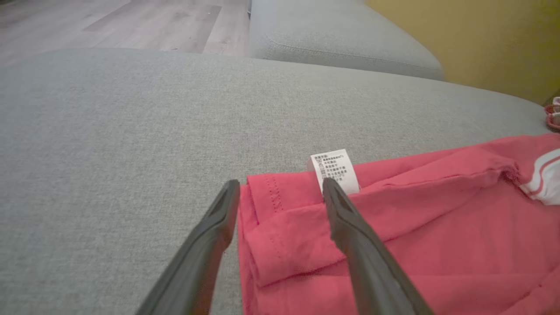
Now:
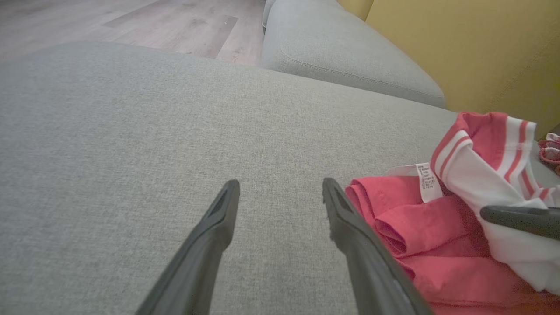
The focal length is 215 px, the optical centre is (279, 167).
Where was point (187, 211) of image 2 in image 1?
[170, 225]
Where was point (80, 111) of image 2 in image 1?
[52, 127]
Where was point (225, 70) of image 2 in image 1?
[205, 64]
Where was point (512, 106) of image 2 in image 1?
[512, 71]
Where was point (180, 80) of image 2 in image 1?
[156, 80]
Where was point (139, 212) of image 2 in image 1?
[118, 233]
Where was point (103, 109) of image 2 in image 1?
[76, 122]
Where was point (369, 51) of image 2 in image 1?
[360, 27]
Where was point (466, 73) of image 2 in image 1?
[463, 41]
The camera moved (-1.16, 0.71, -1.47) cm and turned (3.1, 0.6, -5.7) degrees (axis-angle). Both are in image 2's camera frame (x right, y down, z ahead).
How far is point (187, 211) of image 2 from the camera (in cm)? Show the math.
Same point in image 1: (170, 225)
Lens distortion: small
With the camera's turn undone = (170, 225) rotated by (-3.1, -0.6, 5.7) degrees = (160, 226)
Parallax in x = 160 - 187 = -27 px
Pixels from centre = 160 - 279 = -119 px
Depth = (focal length · move right - pixels from centre · move ahead) / parallax = (215 · (-1.16) - (-119) · (-1.47)) / (-27) = (-249.4 - 174.93) / (-27) = -424.33 / (-27) = 15.7 cm
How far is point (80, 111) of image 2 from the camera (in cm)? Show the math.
Same point in image 1: (52, 127)
Lens distortion: too large to triangulate
Depth by eye ≈ 19.2 cm
